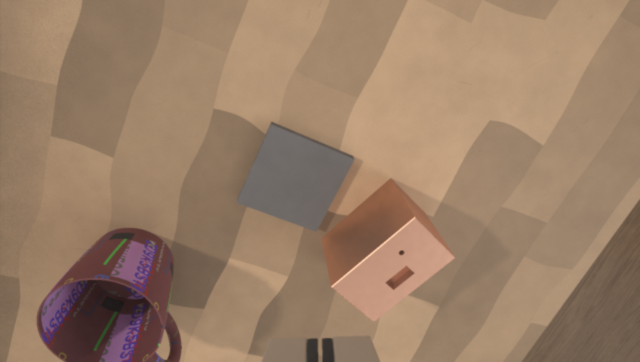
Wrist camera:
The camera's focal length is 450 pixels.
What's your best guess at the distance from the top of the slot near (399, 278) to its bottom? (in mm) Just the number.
7

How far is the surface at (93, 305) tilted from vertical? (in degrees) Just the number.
6

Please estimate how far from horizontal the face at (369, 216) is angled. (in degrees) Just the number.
90

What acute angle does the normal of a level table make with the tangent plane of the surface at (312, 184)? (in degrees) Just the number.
90

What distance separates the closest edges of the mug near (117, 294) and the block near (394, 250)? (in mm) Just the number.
123

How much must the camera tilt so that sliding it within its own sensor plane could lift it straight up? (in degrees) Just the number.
66

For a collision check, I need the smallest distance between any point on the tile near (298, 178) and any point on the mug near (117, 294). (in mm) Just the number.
73

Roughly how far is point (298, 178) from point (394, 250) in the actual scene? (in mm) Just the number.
96

